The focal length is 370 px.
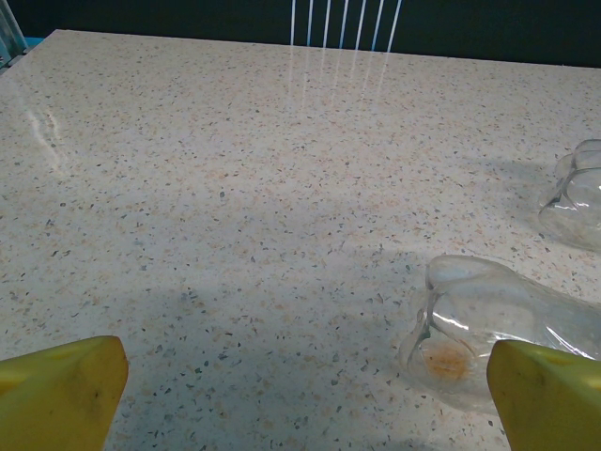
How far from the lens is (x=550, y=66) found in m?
0.42

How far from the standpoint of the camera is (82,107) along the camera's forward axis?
300 millimetres

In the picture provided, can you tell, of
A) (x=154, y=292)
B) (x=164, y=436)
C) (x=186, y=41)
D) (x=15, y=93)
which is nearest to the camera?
(x=164, y=436)

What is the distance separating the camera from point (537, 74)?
39.9 cm

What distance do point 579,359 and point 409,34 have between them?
1.346 feet

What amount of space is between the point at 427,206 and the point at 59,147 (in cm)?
26.7

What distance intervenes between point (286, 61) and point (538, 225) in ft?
0.92

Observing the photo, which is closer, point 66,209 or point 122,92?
point 66,209

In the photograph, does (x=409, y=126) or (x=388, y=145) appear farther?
(x=409, y=126)

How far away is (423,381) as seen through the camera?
16.5 centimetres

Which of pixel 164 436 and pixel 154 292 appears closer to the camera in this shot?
pixel 164 436

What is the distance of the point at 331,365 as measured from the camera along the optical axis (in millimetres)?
171

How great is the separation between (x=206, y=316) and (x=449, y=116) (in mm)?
272

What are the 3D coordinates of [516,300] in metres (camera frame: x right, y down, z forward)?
(0.085, 0.030, 0.142)

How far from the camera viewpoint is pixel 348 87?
0.35 m

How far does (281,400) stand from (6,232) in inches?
7.28

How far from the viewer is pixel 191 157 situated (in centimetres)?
26.6

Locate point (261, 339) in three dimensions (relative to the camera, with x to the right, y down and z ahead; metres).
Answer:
(-0.019, 0.056, 0.178)

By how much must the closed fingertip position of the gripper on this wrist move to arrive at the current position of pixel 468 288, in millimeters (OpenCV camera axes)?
(66, -9, 53)

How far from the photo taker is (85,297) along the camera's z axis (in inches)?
7.33

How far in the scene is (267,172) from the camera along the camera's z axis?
260 mm

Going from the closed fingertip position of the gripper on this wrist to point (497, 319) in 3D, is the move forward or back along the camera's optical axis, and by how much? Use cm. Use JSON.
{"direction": "forward", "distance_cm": 4.4}

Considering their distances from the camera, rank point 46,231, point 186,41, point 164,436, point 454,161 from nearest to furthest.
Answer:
point 164,436
point 46,231
point 454,161
point 186,41

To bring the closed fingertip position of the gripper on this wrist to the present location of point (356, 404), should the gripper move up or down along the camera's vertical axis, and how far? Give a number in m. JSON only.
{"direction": "down", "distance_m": 0.045}

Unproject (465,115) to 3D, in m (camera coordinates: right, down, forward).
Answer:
(0.150, -0.100, 0.331)

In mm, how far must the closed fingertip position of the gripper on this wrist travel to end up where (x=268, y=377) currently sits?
82

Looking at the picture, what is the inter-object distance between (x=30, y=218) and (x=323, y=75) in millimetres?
277
